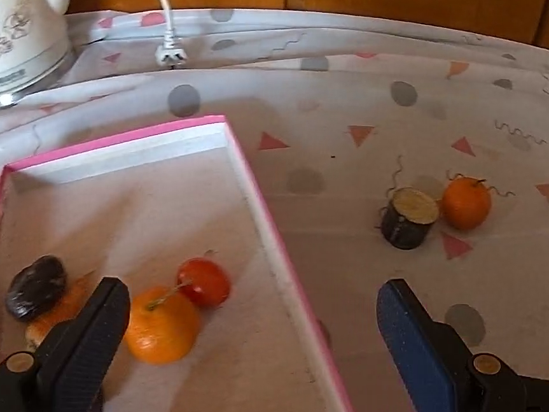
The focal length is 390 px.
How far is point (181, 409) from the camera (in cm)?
17.3
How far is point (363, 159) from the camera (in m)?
0.317
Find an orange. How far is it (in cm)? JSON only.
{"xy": [161, 334], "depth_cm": 17.5}
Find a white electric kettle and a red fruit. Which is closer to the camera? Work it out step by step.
White electric kettle: at (9, 44), depth ≈ 35.2 cm
Red fruit: at (203, 279), depth ≈ 20.3 cm
Depths: 20.3 < 35.2
Closer to the camera: red fruit
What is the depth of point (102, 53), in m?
0.457
